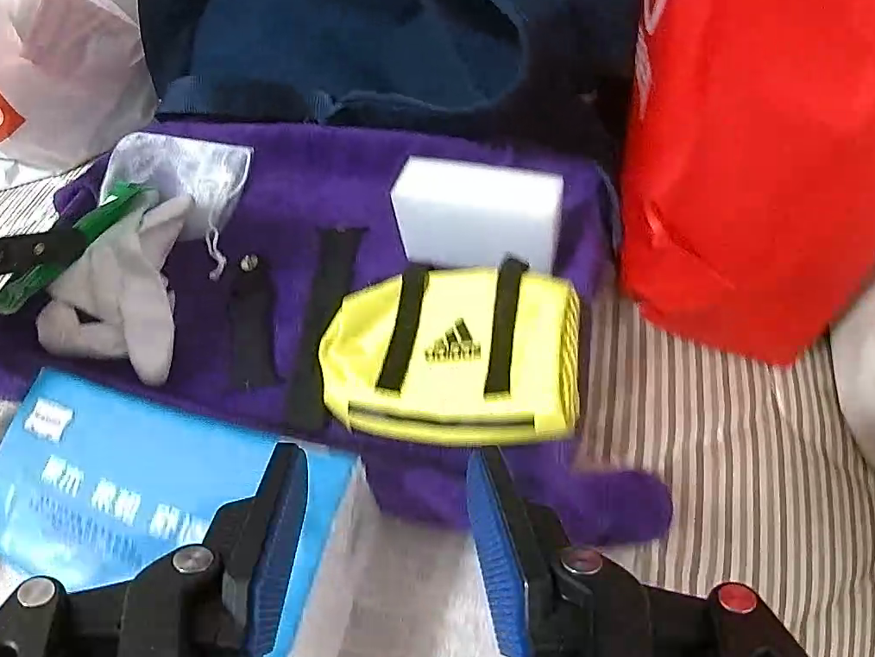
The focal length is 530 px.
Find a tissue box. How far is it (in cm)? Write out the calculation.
Pixel: (460, 214)
Edge pixels: (393, 207), (559, 226)
Size in the image = √((559 − 393)² + (226 − 207)²) = 167 px
Physical size ≈ 8.2 cm
Depth = focal length × physical size ÷ size in the image = 530 × 8.2 ÷ 167 = 26.0 cm
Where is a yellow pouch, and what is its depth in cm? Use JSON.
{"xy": [455, 358], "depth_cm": 21.6}
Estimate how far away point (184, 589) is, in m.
0.068
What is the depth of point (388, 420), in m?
0.211
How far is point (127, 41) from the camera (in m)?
0.387
